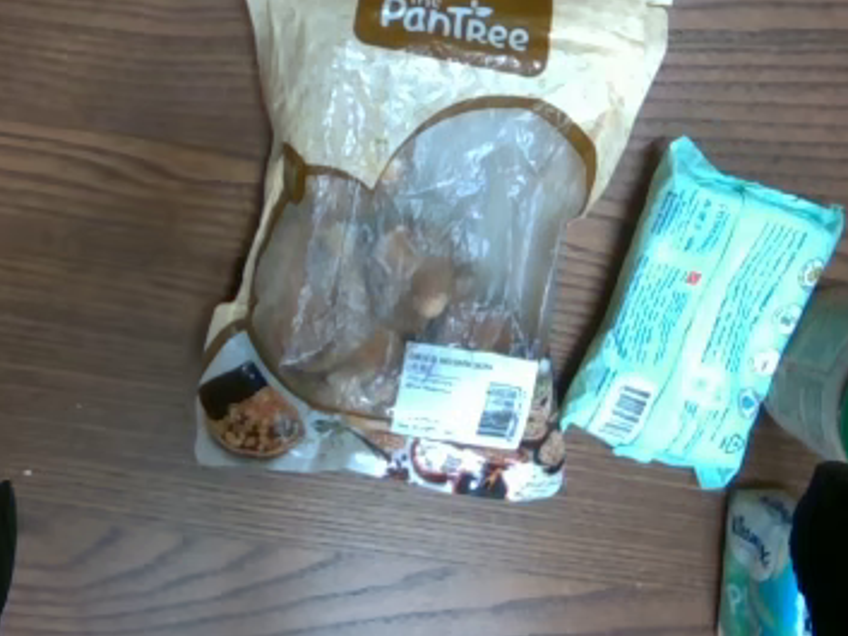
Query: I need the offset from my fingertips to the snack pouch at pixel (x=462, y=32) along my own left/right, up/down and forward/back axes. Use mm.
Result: 30mm to the right, 13mm up and 210mm forward to get there.
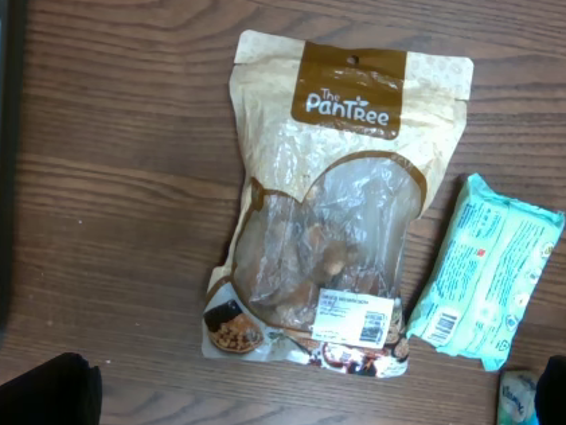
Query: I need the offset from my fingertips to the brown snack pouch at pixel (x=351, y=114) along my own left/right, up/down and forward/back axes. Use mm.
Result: 30mm to the right, 13mm up and 210mm forward to get there.
